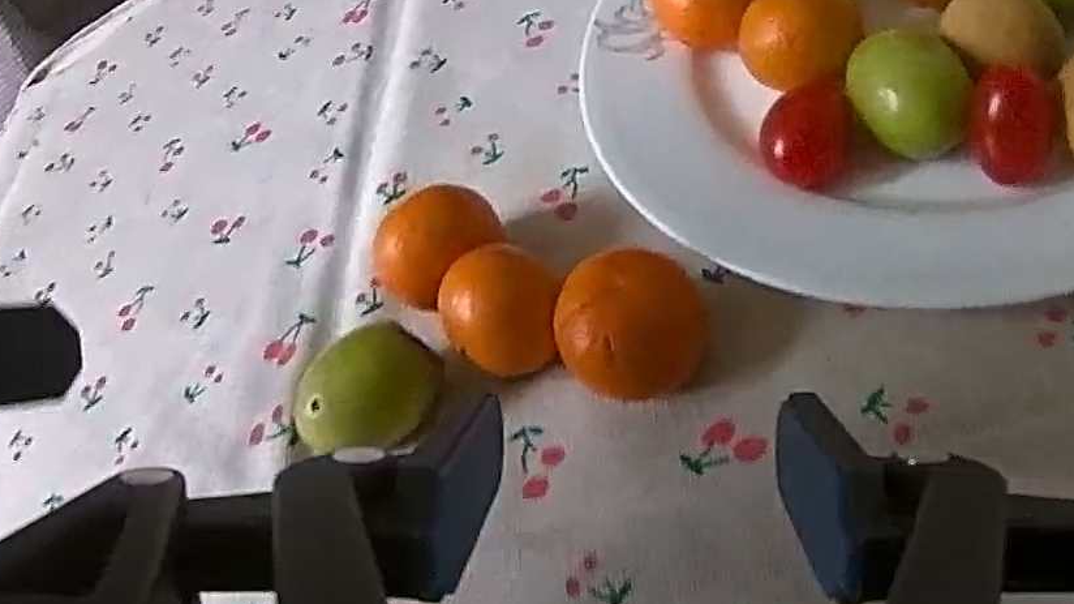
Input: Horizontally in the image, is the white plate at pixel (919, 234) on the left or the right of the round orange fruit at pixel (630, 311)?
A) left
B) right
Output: B
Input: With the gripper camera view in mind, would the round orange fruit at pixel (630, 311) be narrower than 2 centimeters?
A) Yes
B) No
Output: B
